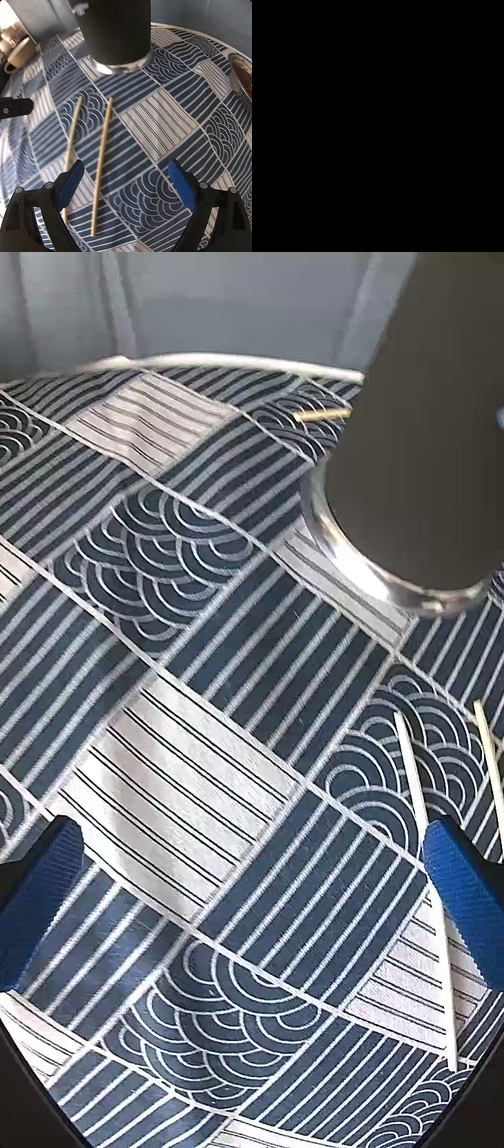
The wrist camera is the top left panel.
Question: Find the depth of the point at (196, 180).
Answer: 72 mm

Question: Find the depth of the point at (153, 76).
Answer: 166 mm

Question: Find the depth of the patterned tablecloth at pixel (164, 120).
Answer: 143 mm

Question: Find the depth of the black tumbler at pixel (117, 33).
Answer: 112 mm

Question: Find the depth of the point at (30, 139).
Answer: 157 mm

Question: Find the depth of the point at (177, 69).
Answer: 167 mm

